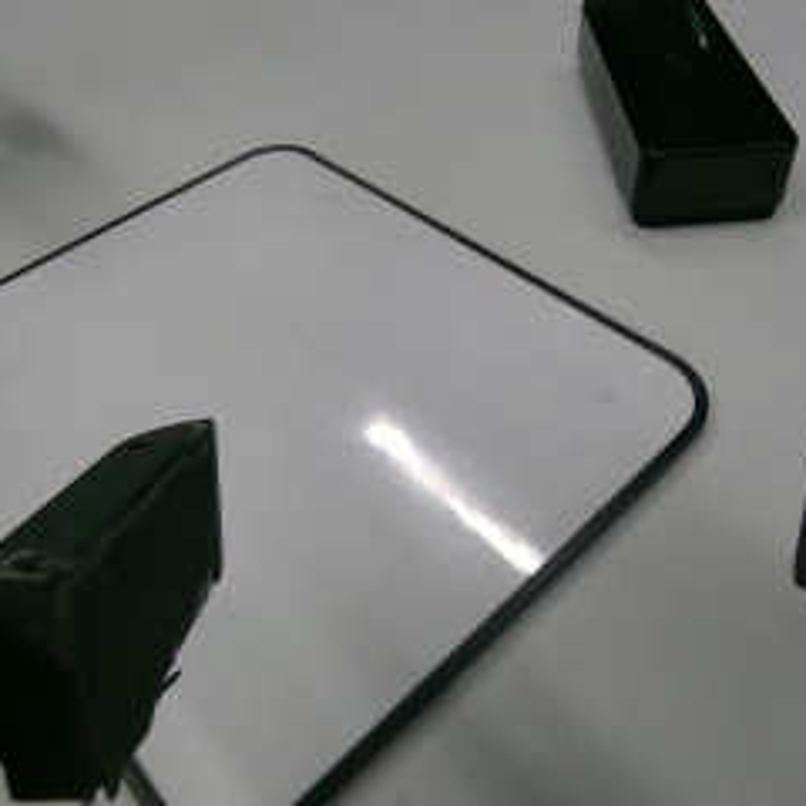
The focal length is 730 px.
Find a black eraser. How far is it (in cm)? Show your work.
Pixel: (700, 139)
Opposite edges: (605, 133), (758, 80)
Span in the image = √((758 - 605)² + (133 - 80)²) = 162 px
Actual span ≈ 5.2 cm
Depth = focal length · actual span / span in the image = 730 · 5.2 / 162 = 23.4 cm
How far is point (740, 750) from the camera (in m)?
0.136
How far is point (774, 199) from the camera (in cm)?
23.2
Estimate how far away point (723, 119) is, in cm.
23.2
